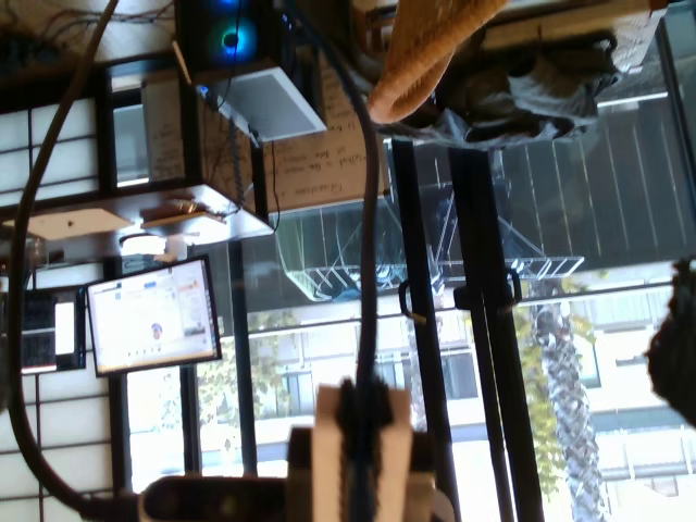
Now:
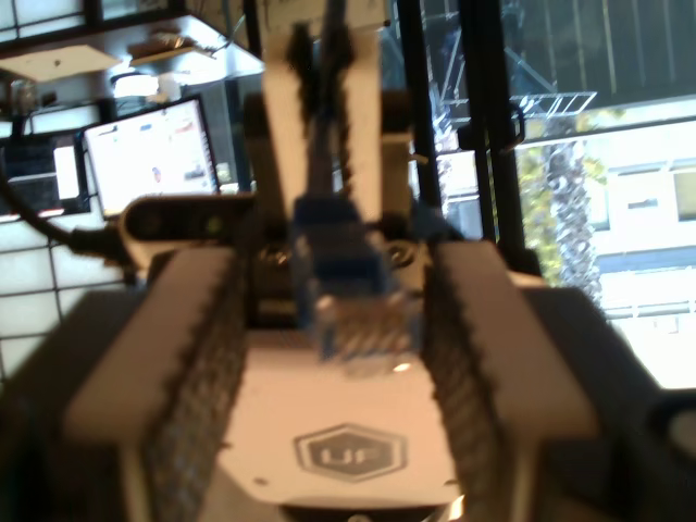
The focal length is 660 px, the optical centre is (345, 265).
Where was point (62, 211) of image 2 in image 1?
[56, 367]
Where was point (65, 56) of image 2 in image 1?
[79, 217]
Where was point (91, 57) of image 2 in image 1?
[104, 219]
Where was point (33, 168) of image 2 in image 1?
[31, 323]
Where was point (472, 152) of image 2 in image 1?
[468, 312]
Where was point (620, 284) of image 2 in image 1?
[615, 444]
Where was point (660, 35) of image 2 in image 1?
[639, 205]
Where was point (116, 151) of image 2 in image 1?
[118, 308]
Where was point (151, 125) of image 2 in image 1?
[155, 283]
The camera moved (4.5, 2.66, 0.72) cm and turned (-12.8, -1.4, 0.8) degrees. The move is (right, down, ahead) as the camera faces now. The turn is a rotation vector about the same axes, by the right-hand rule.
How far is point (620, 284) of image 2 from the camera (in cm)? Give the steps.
Same point in image 1: (615, 444)
Lens distortion: small
With the camera's turn undone = (615, 444) rotated by (12.8, 1.4, -0.8) degrees = (626, 290)
Shift in x = 626 - 620 = 6 px, too small to triangulate
Depth by eye ≈ 288.5 cm
